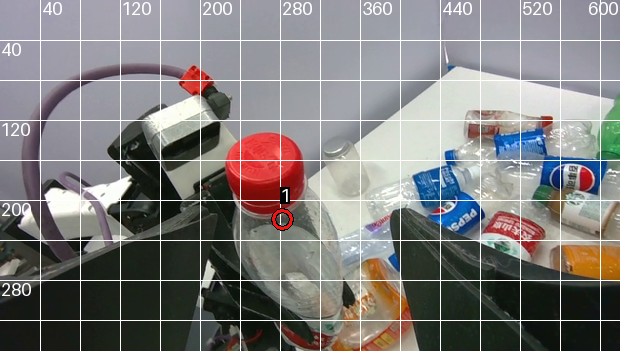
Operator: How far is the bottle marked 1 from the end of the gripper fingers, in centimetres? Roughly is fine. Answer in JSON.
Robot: {"estimate_cm": 2}
